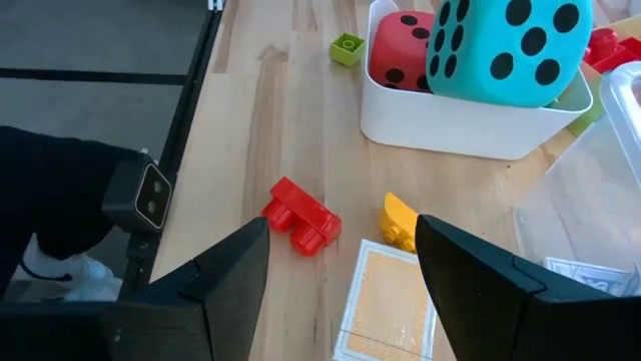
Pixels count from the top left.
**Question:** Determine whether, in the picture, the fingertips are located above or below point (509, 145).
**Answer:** In the picture, the fingertips are below point (509, 145).

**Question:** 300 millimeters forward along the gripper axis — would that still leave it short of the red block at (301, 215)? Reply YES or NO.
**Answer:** NO

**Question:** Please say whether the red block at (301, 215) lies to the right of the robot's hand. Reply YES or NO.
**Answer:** NO

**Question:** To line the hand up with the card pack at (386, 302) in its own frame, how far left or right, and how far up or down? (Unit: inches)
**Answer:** The in-plane displacement from the gripper axis to the card pack at (386, 302) amounts to 1.5 inches to the right and 4.5 inches down.

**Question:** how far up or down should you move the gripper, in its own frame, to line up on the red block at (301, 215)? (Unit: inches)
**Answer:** The up/down move of the end effector in its own frame that lines it up with the red block at (301, 215) is 2.5 inches down.

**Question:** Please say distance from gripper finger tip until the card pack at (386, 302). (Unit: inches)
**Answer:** roughly 6.2 inches

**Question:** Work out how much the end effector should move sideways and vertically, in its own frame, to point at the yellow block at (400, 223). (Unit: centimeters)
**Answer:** Move the gripper 5.4 centimeters to the right and 6.9 centimeters down.

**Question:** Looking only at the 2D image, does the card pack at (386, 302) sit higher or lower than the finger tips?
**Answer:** In the 2D image, the card pack at (386, 302) appears lower than the finger tips.

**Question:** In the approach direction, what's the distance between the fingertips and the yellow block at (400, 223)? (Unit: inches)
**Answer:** Something like 5.4 inches.

